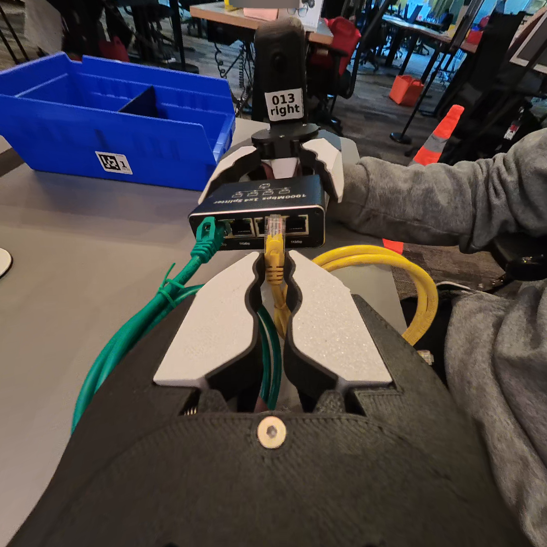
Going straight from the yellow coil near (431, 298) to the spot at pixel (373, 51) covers 679.5 centimetres.
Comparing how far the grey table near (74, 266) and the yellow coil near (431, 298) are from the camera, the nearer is the yellow coil.
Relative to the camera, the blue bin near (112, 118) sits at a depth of 27.9 centimetres.
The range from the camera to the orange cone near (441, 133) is 100.3 centimetres.
